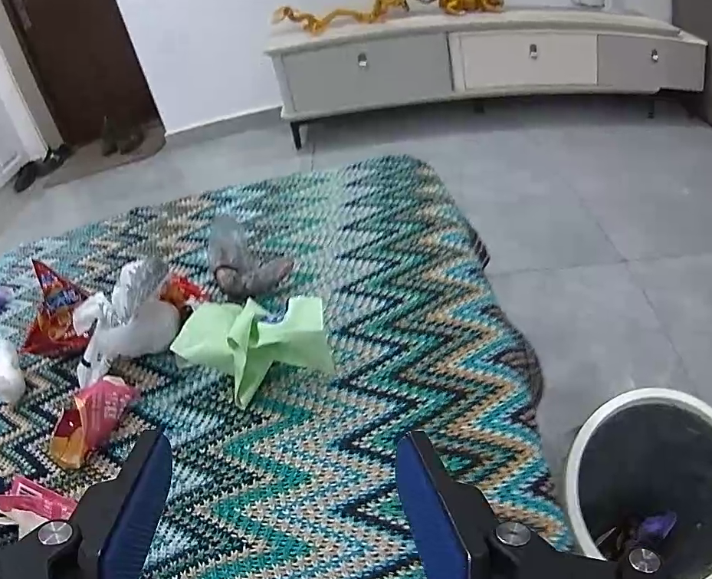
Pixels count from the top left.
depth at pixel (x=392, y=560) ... 0.7 feet
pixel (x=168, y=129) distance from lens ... 6.6 feet
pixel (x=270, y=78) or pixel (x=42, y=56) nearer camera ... pixel (x=270, y=78)
